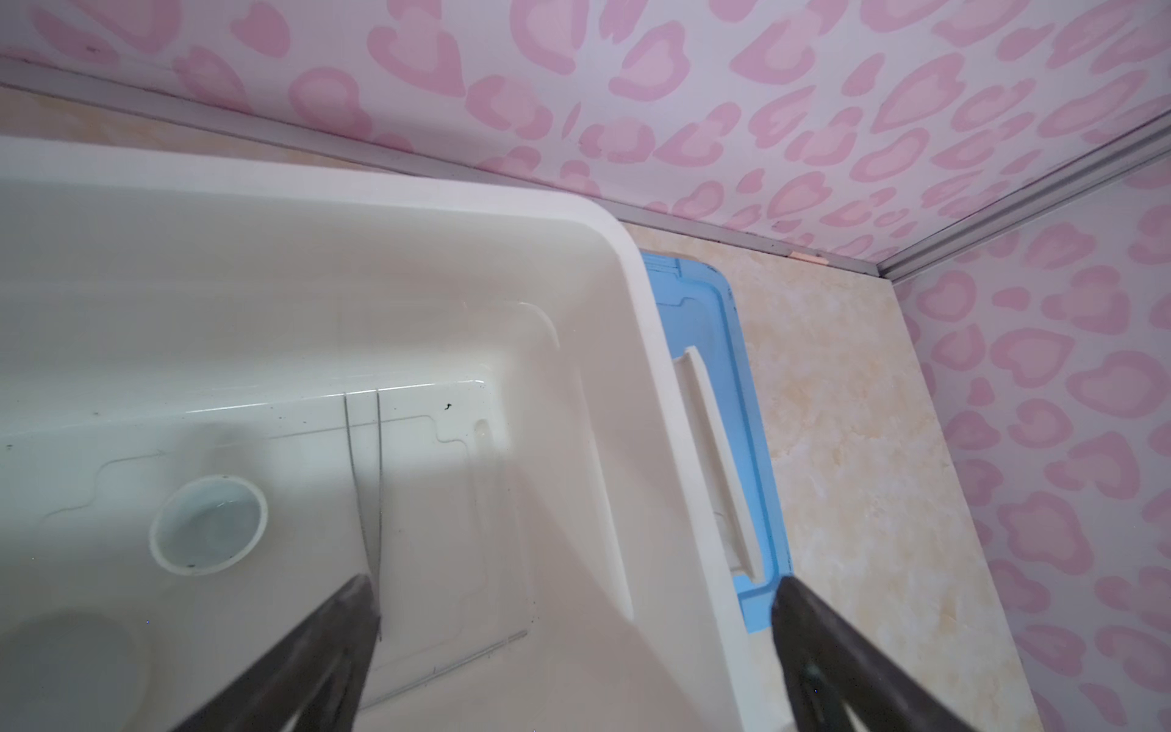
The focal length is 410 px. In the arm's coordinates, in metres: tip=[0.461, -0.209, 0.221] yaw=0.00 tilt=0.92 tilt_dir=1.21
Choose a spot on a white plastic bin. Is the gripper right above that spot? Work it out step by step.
White plastic bin: at (217, 293)
Going straight down, the gripper lands at: (436, 562)
Error right in the image ~ -0.111 m
Error up in the image ~ 0.100 m
Image right, in the arm's axes = (cos(yaw), sin(yaw)) = (cos(0.00), sin(0.00)) = (1.000, 0.000)
Image up, in the arm's axes = (-sin(yaw), cos(yaw)) = (0.000, 1.000)
Move = error right * image right + error up * image up = -0.111 * (1.000, 0.000) + 0.100 * (0.000, 1.000) = (-0.111, 0.100) m
New position = tip + move = (0.461, -0.209) + (-0.111, 0.100) = (0.350, -0.109) m
Length of the move = sqrt((-0.111)**2 + 0.100**2) = 0.149 m
Lined up (within 0.02 m)? 0.149 >= 0.02, so no
